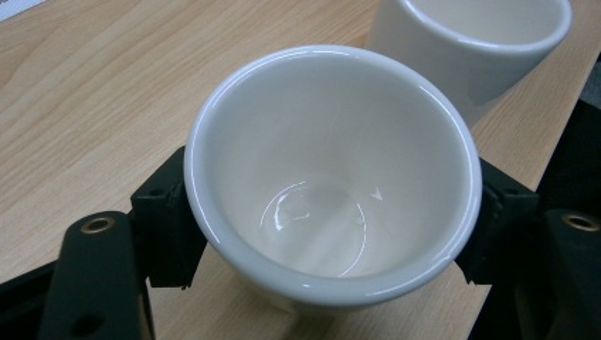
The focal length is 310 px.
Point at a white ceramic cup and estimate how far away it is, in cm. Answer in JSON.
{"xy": [332, 165], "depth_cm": 12.3}
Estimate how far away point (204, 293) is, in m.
0.118
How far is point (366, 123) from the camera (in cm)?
10.4
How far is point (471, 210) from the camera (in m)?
0.074
